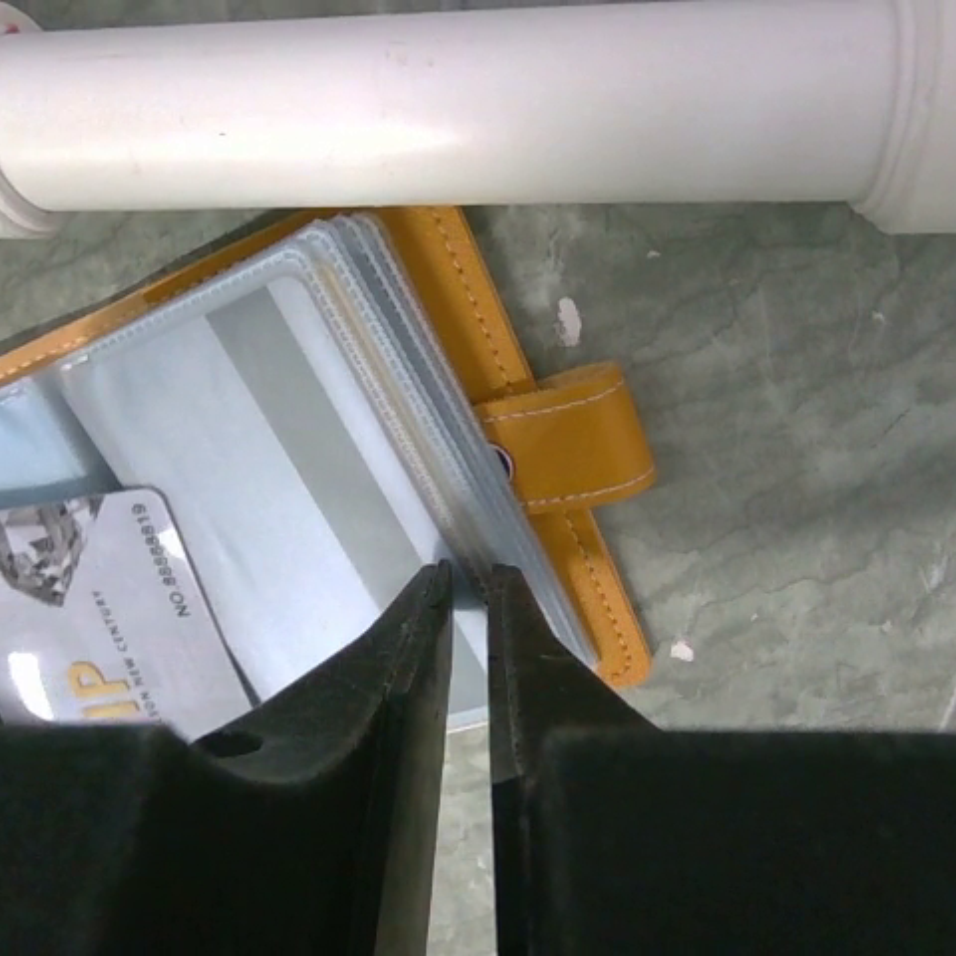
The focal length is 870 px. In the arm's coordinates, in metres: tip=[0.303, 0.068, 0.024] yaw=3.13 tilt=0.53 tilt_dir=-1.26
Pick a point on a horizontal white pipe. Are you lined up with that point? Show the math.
Horizontal white pipe: pixel (717, 98)
Where the gripper would land: (488, 539)
Gap right in the picture: about 0.035 m
Gap up in the picture: about 0.076 m
Picture right, in the arm's axes = (cos(yaw), sin(yaw)) = (cos(3.13), sin(3.13)) = (-1.000, 0.012)
Picture up, in the arm's axes = (-sin(yaw), cos(yaw)) = (-0.012, -1.000)
Move = gap right * picture right + gap up * picture up = 0.035 * (-1.000, 0.012) + 0.076 * (-0.012, -1.000) = (-0.036, -0.076) m
Goal = tip + move = (0.303, 0.068) + (-0.036, -0.076) = (0.267, -0.008) m
Distance to move = sqrt((-0.036)^2 + (-0.076)^2) = 0.084 m
Lined up (within 0.02 m)? 0.084 >= 0.02, so no
